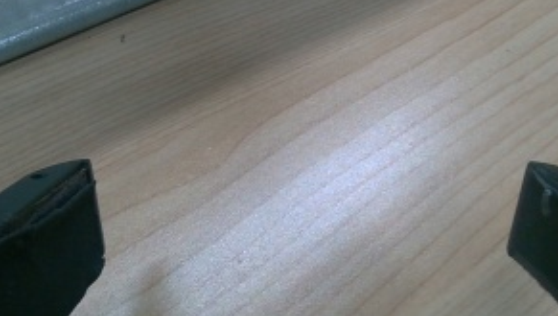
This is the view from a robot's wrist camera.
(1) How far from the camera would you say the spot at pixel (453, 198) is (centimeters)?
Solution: 13.3
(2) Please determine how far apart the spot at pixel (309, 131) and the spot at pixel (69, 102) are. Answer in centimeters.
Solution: 8.5
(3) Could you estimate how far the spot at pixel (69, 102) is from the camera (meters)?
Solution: 0.148
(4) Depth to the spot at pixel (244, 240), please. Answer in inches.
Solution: 4.9
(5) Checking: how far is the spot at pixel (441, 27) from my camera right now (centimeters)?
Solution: 17.2
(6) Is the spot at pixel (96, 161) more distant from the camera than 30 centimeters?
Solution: nope
